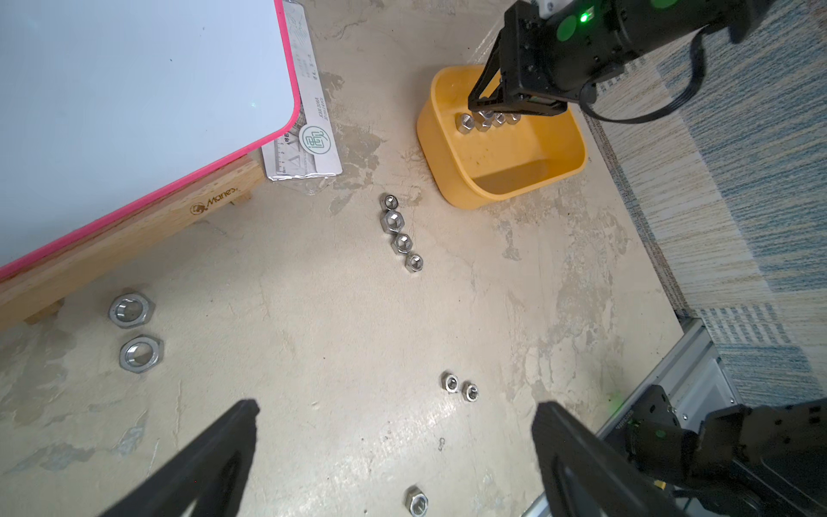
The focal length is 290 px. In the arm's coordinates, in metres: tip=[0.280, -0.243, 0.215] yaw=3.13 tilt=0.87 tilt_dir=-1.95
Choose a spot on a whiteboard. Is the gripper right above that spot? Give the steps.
Whiteboard: pixel (144, 90)
Going straight down, the gripper lands at: (318, 378)
Error right in the image ≈ -0.129 m
Error up in the image ≈ 0.156 m
Image right, in the arm's axes = (cos(yaw), sin(yaw)) = (cos(3.13), sin(3.13)) = (-1.000, 0.012)
Image up, in the arm's axes = (-sin(yaw), cos(yaw)) = (-0.012, -1.000)
Move = error right × image right + error up × image up = -0.129 × (-1.000, 0.012) + 0.156 × (-0.012, -1.000) = (0.127, -0.158) m
Goal = tip + move = (0.280, -0.243) + (0.127, -0.158) = (0.407, -0.401) m
Distance to move = √(0.127² + (-0.158)²) = 0.203 m
Lined up (within 0.02 m)? 0.203 ≥ 0.02, so no
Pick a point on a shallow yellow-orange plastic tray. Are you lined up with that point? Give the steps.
Shallow yellow-orange plastic tray: pixel (489, 166)
Going straight down, the gripper lands at: (318, 378)
Error right in the image ≈ 0.212 m
Error up in the image ≈ 0.258 m
Image right, in the arm's axes = (cos(yaw), sin(yaw)) = (cos(3.13), sin(3.13)) = (-1.000, 0.012)
Image up, in the arm's axes = (-sin(yaw), cos(yaw)) = (-0.012, -1.000)
Move = error right × image right + error up × image up = 0.212 × (-1.000, 0.012) + 0.258 × (-0.012, -1.000) = (-0.215, -0.255) m
Goal = tip + move = (0.280, -0.243) + (-0.215, -0.255) = (0.065, -0.498) m
Distance to move = √((-0.215)² + (-0.255)²) = 0.334 m
Lined up (within 0.02 m)? 0.334 ≥ 0.02, so no
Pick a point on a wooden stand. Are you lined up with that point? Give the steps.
Wooden stand: pixel (90, 253)
Going straight down, the gripper lands at: (318, 378)
Error right in the image ≈ -0.153 m
Error up in the image ≈ 0.074 m
Image right, in the arm's axes = (cos(yaw), sin(yaw)) = (cos(3.13), sin(3.13)) = (-1.000, 0.012)
Image up, in the arm's axes = (-sin(yaw), cos(yaw)) = (-0.012, -1.000)
Move = error right × image right + error up × image up = -0.153 × (-1.000, 0.012) + 0.074 × (-0.012, -1.000) = (0.152, -0.076) m
Goal = tip + move = (0.280, -0.243) + (0.152, -0.076) = (0.432, -0.319) m
Distance to move = √(0.152² + (-0.076)²) = 0.170 m
Lined up (within 0.02 m)? 0.170 ≥ 0.02, so no
